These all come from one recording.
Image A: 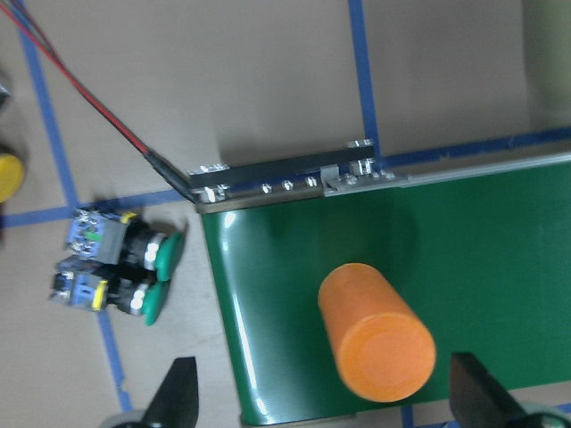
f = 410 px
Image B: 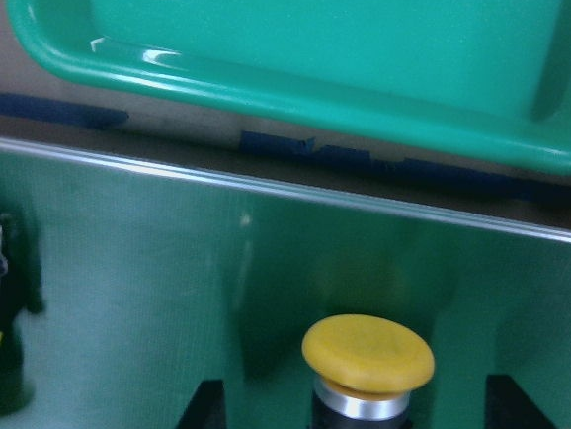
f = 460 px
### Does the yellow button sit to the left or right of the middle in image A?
left

